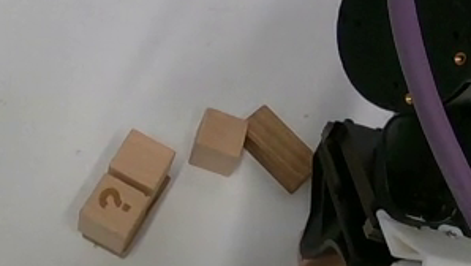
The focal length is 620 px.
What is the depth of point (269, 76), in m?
0.468
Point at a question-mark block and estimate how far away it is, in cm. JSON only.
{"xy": [111, 216], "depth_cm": 34.6}
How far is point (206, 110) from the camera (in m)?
0.409
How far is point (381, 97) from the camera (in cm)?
21.8
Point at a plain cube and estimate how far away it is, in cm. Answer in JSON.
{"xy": [217, 151], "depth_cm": 40.0}
